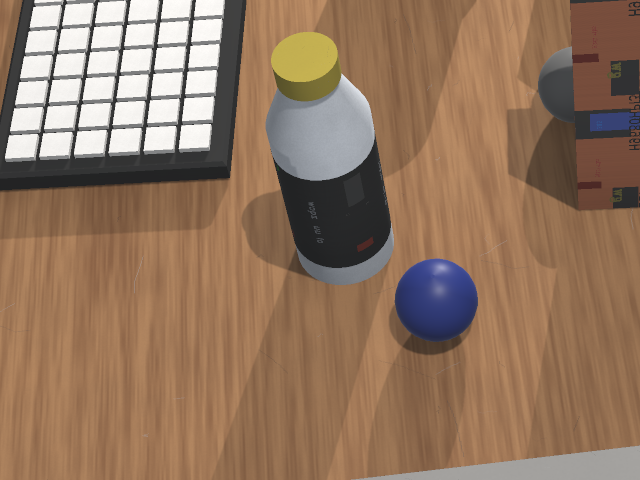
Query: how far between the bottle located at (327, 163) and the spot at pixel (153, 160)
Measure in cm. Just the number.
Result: 15.5
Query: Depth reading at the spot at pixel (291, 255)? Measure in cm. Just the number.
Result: 90.6
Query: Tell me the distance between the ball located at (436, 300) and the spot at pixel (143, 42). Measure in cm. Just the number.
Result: 25.6
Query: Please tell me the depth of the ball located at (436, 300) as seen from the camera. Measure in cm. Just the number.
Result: 83.3
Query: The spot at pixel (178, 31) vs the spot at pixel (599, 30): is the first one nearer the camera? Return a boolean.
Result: false
